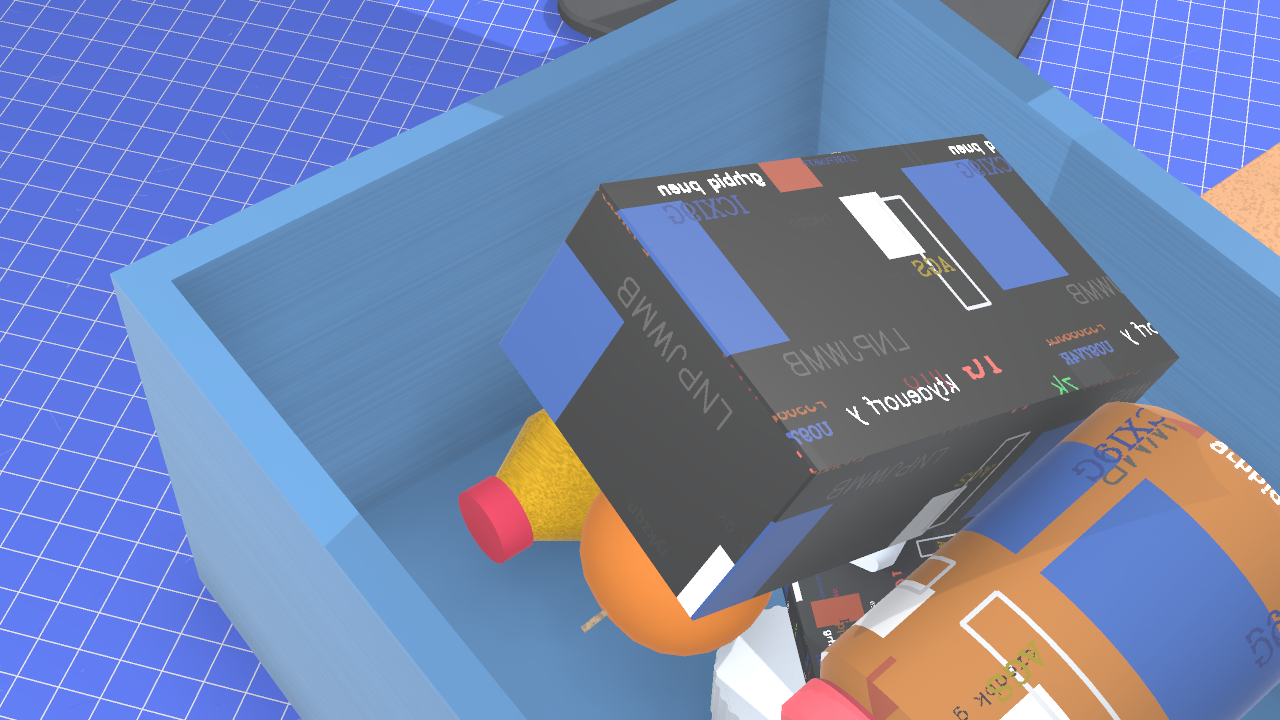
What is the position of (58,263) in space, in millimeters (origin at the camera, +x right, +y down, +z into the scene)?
(-253, -42, 822)

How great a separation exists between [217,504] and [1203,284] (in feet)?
1.082

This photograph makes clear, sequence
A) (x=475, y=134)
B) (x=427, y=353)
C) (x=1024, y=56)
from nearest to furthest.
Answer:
(x=475, y=134) < (x=427, y=353) < (x=1024, y=56)

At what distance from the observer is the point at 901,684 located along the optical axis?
19.10 inches

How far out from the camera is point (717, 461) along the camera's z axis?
0.472 meters

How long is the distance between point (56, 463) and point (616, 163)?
25.8 cm

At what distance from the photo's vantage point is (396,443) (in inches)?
28.20

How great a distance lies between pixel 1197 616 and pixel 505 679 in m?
0.283

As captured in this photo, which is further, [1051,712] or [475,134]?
[475,134]

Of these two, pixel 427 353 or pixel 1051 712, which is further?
pixel 427 353

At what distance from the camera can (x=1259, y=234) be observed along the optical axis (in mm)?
746

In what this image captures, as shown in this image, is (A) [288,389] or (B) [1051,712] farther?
(A) [288,389]

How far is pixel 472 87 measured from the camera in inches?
35.41

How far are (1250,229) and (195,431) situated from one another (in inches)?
16.49

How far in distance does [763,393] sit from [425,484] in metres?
0.307

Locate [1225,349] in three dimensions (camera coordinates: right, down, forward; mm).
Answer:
(192, -3, 619)

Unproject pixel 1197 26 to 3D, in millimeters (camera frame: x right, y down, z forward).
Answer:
(277, -166, 936)

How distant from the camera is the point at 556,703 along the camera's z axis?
680mm

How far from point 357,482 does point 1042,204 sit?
0.281m

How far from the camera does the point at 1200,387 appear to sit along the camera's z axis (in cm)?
63.8

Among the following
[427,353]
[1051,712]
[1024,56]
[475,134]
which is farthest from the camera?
[1024,56]

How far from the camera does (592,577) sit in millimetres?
642

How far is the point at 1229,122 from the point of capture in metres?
0.891
